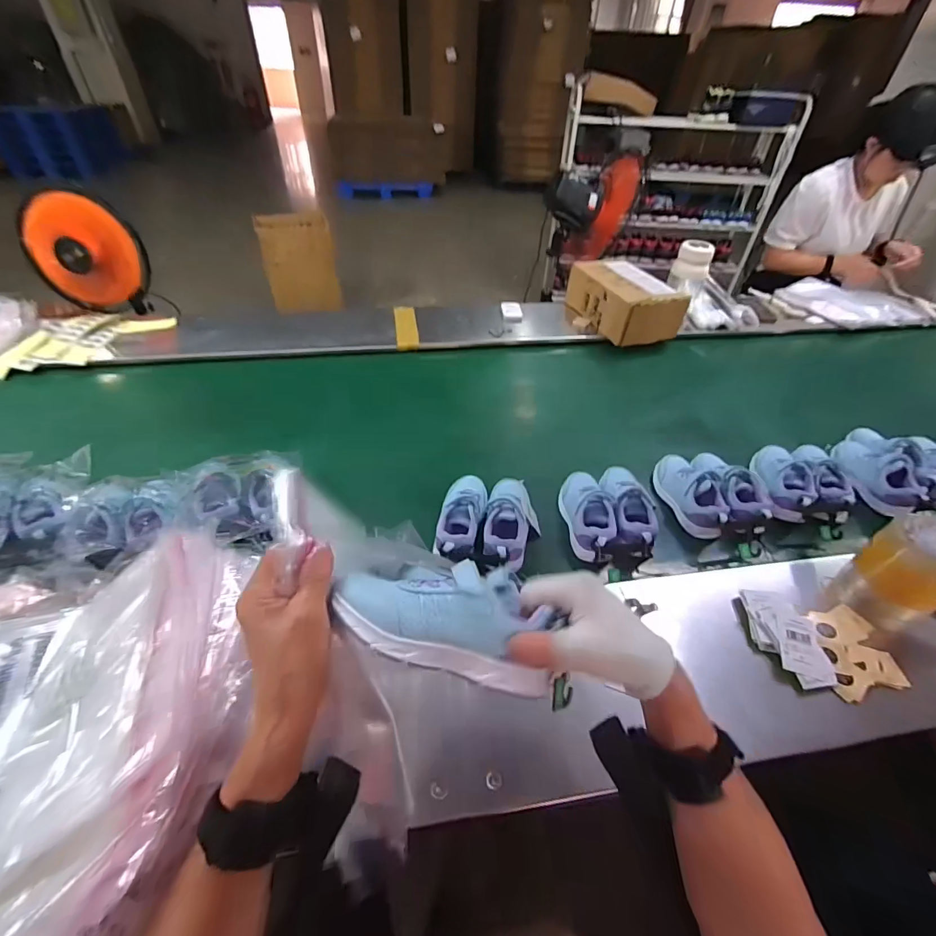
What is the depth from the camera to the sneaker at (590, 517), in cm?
73.6
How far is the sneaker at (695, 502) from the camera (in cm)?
78.2
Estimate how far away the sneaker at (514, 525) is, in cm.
71.5
